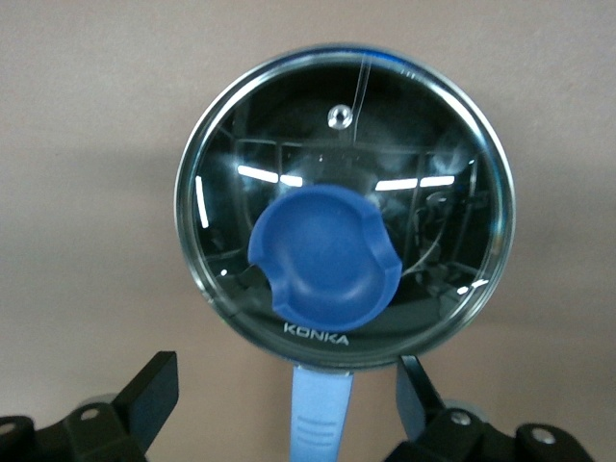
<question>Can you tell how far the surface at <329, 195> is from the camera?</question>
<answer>135 millimeters.</answer>
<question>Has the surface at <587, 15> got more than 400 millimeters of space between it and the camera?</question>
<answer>no</answer>
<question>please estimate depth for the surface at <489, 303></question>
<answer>276 millimeters or so.</answer>
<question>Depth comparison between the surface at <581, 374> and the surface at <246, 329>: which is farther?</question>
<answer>That's the surface at <581, 374>.</answer>
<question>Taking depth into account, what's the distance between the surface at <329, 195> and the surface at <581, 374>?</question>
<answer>That's roughly 274 millimeters.</answer>
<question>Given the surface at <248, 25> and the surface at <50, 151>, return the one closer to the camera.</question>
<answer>the surface at <248, 25></answer>
